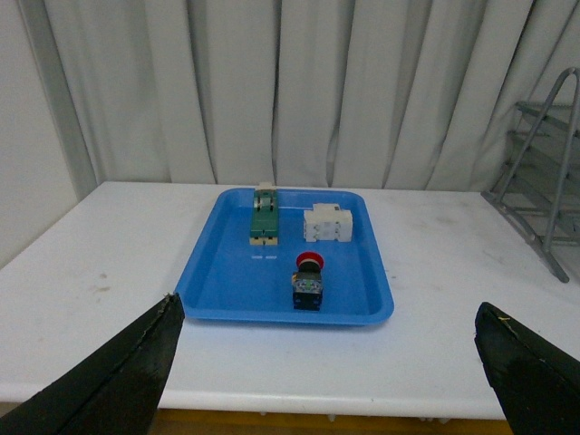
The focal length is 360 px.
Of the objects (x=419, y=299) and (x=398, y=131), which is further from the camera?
(x=398, y=131)

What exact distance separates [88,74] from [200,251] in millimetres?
388

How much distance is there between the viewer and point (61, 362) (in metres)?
0.387

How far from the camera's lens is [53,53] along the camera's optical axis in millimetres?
599

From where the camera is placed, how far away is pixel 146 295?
476 mm

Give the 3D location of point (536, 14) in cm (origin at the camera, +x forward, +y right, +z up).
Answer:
(55.5, 38.1, 32.1)

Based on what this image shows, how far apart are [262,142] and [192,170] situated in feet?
0.511

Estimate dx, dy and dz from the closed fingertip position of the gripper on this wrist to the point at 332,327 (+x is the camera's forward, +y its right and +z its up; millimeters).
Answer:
(333, 42, -105)

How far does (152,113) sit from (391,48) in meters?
0.429

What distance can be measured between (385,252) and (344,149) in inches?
8.51

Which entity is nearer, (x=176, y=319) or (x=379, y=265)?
(x=176, y=319)

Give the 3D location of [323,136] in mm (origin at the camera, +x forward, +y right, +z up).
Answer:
(670, 63, 160)

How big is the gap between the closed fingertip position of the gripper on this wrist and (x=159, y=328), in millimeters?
43

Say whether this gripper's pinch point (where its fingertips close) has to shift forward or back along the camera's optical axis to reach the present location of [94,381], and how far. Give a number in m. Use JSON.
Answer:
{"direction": "back", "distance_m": 0.035}

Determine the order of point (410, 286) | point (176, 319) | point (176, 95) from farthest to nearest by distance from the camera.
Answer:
point (176, 95)
point (410, 286)
point (176, 319)

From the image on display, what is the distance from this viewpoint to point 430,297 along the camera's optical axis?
0.482m

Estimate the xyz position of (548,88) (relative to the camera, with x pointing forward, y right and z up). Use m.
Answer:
(0.613, 0.443, 0.230)

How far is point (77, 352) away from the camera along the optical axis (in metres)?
0.399

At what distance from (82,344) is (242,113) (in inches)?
17.14

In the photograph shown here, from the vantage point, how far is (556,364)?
0.074m

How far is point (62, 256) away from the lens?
54.9 cm

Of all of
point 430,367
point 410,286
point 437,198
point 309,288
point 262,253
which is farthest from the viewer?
point 437,198

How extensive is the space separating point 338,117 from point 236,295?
1.223 ft

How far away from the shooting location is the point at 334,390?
362mm

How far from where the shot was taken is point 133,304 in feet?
1.519

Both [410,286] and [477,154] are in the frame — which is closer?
[410,286]

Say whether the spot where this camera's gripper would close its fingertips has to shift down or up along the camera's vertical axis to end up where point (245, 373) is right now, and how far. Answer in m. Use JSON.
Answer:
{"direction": "down", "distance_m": 0.137}
